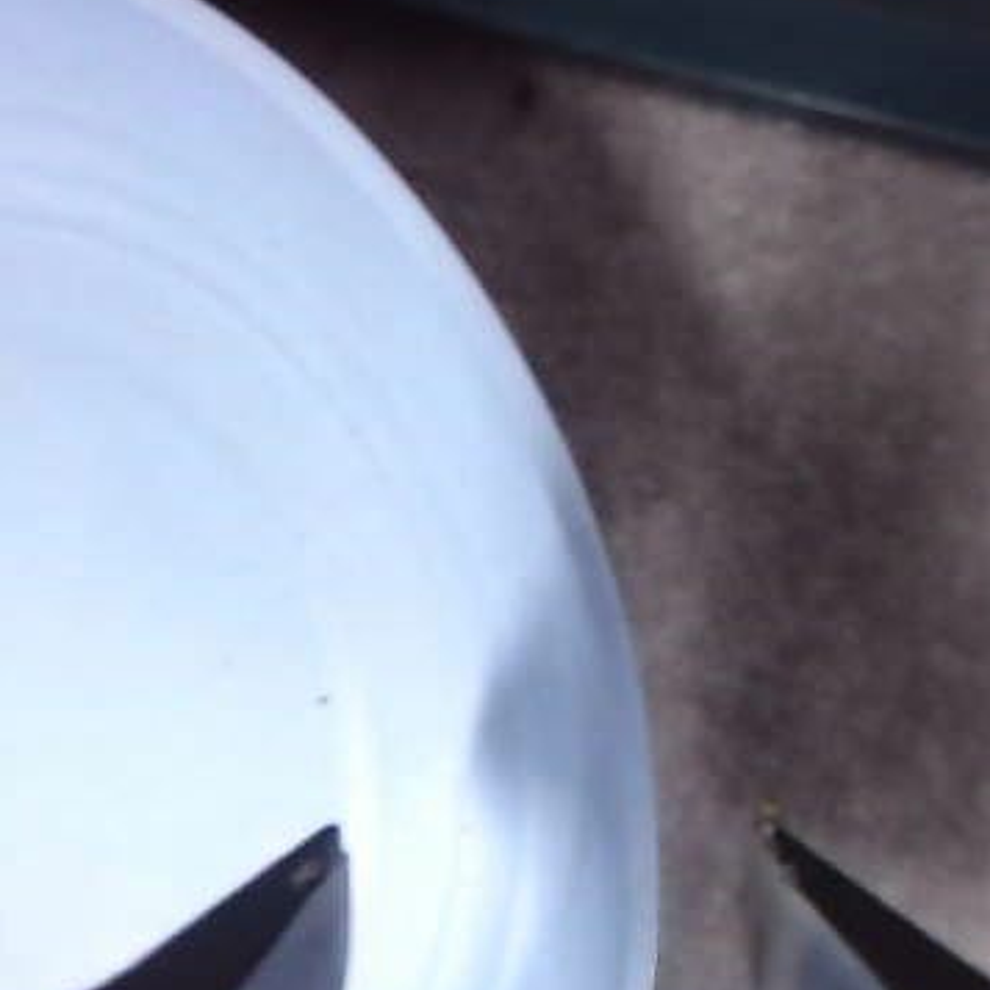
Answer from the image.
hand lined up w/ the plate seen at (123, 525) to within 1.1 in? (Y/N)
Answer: N.
